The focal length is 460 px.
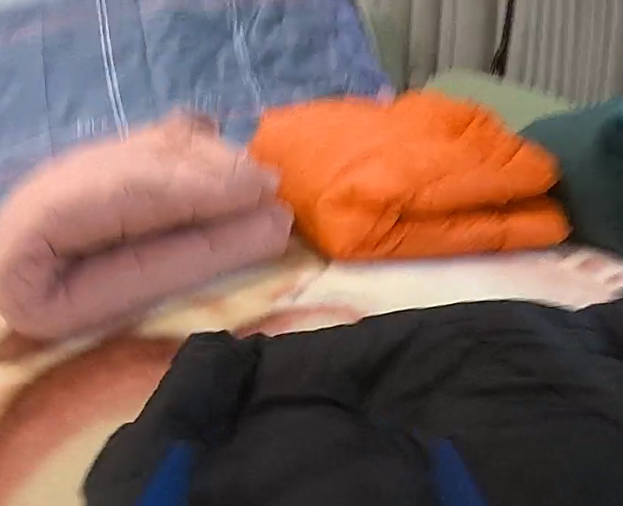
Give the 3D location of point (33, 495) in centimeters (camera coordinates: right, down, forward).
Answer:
(-13.2, 10.9, 16.4)

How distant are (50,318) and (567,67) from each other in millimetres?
1210

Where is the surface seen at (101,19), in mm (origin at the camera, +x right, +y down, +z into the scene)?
(-460, -542, 859)

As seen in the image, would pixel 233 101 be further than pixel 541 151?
Yes

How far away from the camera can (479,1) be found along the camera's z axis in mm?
1157

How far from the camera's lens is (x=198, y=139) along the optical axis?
0.35 meters

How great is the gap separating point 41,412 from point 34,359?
50 millimetres

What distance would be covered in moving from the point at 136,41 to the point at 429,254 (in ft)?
2.86

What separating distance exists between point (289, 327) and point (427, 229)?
136 millimetres

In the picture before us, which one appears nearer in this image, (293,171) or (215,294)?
(215,294)

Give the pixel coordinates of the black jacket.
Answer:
[458,417]

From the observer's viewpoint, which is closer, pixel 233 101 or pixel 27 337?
pixel 27 337

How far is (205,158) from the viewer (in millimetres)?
327

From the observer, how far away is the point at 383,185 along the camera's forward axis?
0.34 meters

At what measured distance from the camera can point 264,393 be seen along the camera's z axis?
0.537 feet

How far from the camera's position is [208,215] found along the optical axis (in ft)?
1.04

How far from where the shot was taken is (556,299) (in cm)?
29.6

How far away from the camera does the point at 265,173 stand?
13.09 inches
